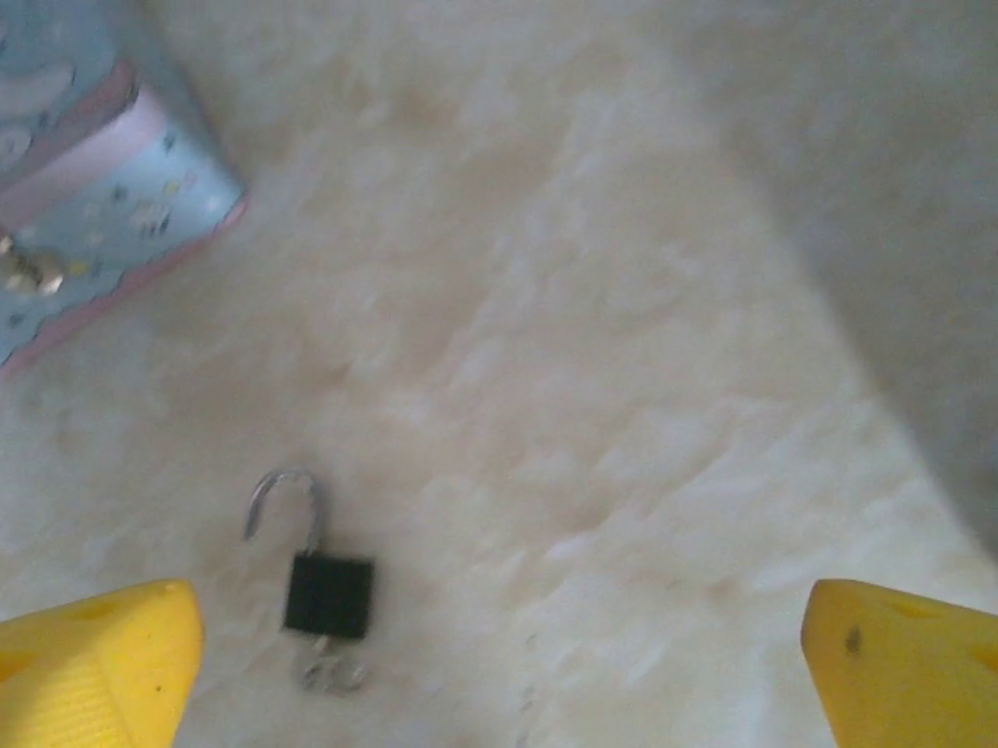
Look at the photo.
Input: Is the key beyond where the jaws end up after a 0.03 metres advance along their pointing direction? Yes or no?
Output: Yes.
Input: Could you tell me how far to the left or right the padlock is from the fingers (metres)?
Output: Left 0.062 metres.
Input: How far forward until the jaws are level with the padlock (metres)?
Output: 0.098 metres.
Input: how far left right up down to get on the key
Report lengths in metres.
Output: Left 0.061 metres; down 0.121 metres.
